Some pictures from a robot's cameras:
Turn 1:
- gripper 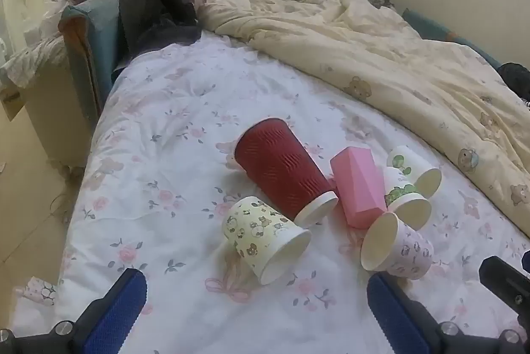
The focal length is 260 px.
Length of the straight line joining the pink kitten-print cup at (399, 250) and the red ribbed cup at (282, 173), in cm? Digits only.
15.5
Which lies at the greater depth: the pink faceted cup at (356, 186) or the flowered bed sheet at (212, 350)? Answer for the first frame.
pink faceted cup
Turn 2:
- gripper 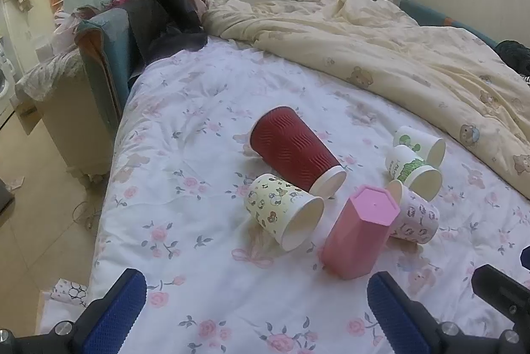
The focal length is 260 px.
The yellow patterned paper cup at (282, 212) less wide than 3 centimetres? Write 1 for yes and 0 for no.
0
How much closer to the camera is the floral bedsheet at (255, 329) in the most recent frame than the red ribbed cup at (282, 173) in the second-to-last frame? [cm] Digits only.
6.9
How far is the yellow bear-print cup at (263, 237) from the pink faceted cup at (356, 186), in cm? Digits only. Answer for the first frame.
14.8
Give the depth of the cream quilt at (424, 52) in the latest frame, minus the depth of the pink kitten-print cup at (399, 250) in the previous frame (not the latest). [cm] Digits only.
41.3
